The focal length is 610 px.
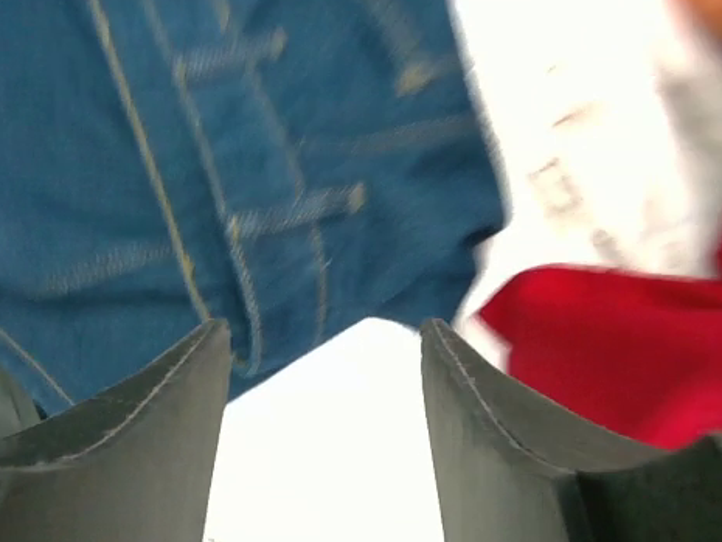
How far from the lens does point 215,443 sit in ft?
0.436

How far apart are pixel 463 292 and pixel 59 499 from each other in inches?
9.99

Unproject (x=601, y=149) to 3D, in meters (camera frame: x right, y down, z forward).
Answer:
(0.149, -0.075, 0.377)

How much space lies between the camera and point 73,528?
0.067 meters

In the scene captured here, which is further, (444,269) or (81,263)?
(81,263)

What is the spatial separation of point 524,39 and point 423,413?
23.4cm

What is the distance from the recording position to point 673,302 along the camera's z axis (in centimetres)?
21.5

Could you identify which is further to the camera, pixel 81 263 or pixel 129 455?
pixel 81 263

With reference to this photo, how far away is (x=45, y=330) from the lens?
0.328 metres

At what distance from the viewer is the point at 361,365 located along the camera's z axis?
360mm

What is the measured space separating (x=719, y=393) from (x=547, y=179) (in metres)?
0.232

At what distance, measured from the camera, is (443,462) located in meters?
0.119

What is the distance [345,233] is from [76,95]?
0.171 metres

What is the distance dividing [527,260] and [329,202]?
15.5 cm

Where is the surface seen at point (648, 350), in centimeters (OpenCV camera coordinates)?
(8.6, 2.4, 18.4)

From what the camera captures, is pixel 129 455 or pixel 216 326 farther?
pixel 216 326

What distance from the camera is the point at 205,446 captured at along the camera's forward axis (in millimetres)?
124

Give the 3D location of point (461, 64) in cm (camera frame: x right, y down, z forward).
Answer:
(5.2, -10.8, 31.5)

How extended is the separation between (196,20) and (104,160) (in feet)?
0.291

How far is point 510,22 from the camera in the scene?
36.4cm

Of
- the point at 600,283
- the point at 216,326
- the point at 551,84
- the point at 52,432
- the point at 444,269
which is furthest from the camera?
the point at 551,84

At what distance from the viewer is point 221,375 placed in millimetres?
140

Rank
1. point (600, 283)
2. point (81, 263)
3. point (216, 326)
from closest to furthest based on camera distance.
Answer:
1. point (216, 326)
2. point (600, 283)
3. point (81, 263)
